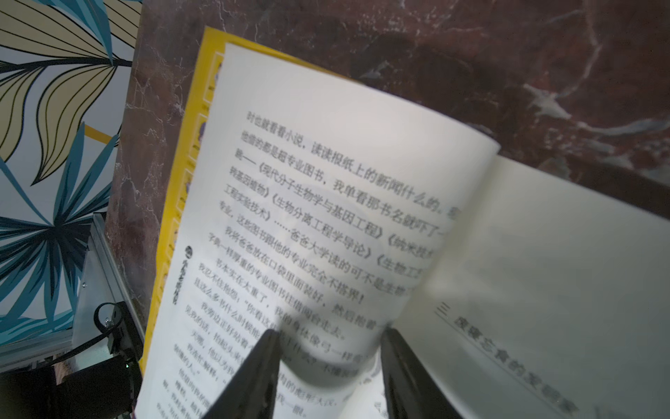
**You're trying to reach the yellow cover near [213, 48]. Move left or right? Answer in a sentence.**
With respect to the fingers, the yellow cover is located on the left.

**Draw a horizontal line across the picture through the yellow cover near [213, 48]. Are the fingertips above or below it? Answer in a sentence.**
In the picture, the fingertips are below the yellow cover near [213, 48].

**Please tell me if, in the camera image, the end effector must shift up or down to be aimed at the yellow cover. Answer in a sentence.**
In the wrist camera frame, the gripper points at the yellow cover by going up.

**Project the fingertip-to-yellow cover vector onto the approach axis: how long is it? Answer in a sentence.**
The along-axis distance from the fingertips to the yellow cover works out to 2.6 inches.

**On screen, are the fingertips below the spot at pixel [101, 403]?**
No.

